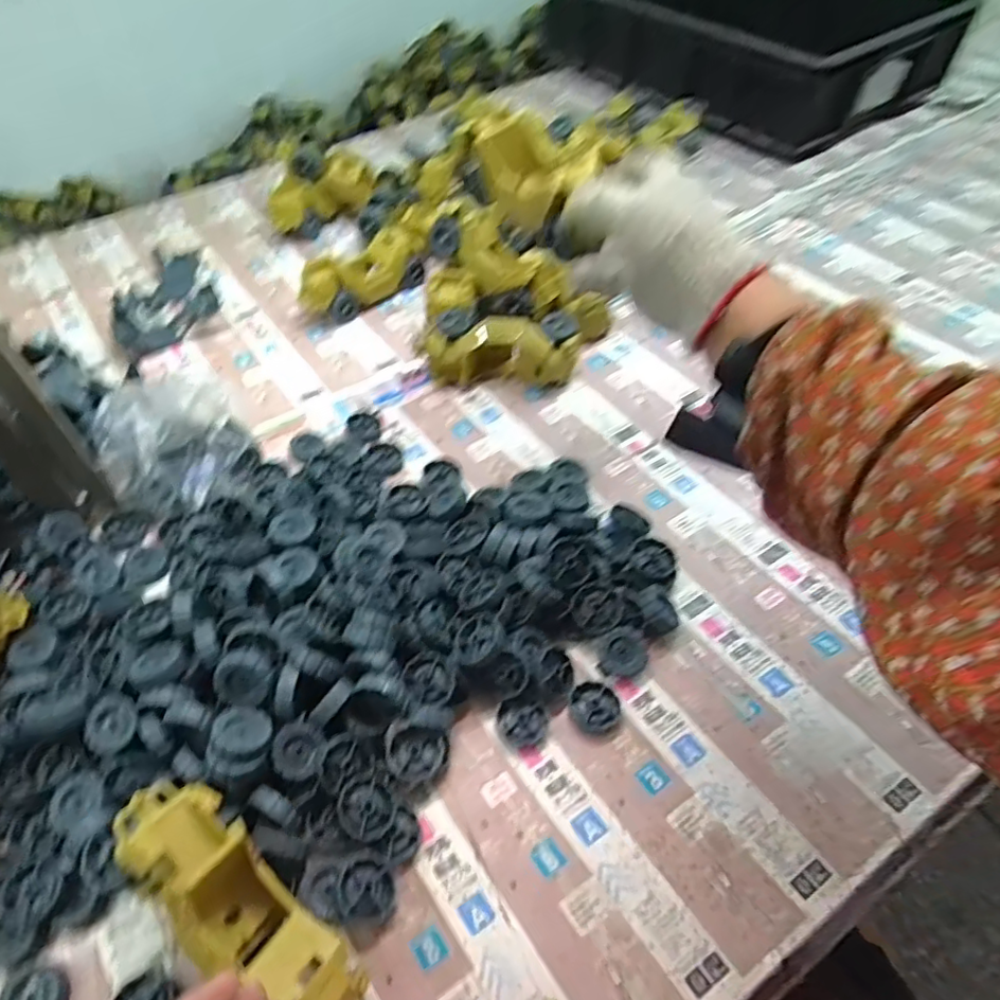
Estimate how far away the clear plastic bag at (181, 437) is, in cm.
59.7
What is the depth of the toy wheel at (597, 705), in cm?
48.0
